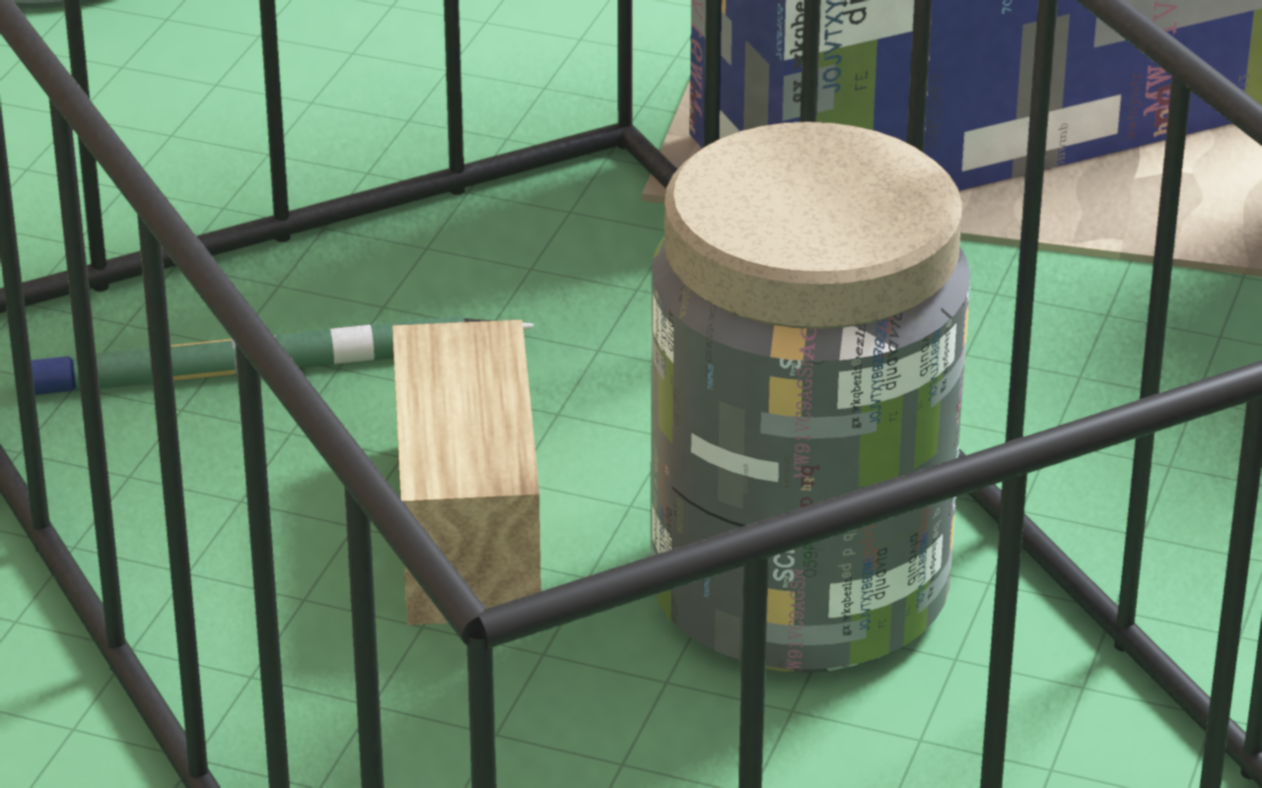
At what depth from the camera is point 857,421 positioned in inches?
30.92

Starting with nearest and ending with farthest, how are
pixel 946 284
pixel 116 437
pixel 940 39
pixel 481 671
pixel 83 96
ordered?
pixel 481 671 < pixel 83 96 < pixel 946 284 < pixel 116 437 < pixel 940 39

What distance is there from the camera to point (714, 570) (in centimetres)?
61.2

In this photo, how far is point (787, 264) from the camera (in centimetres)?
76.9

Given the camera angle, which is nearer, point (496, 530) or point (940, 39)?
point (496, 530)

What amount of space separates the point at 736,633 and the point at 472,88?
27.8 centimetres

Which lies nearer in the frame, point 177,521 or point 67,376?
point 177,521

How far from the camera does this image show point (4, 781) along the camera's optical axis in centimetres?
80.2

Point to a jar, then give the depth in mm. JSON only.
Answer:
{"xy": [807, 380], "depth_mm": 778}

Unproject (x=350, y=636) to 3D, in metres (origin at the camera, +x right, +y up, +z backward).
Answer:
(-0.066, -0.057, -0.843)

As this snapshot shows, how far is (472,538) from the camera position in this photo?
0.834m

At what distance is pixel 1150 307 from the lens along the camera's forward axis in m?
0.785

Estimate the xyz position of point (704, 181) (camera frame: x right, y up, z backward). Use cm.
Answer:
(1.6, 4.7, -79.6)

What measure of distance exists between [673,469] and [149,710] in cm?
13.0

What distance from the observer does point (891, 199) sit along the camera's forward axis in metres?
0.790

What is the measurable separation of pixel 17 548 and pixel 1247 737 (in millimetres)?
297

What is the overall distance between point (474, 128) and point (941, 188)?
26.5 cm

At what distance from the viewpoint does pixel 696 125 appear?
1.016 metres
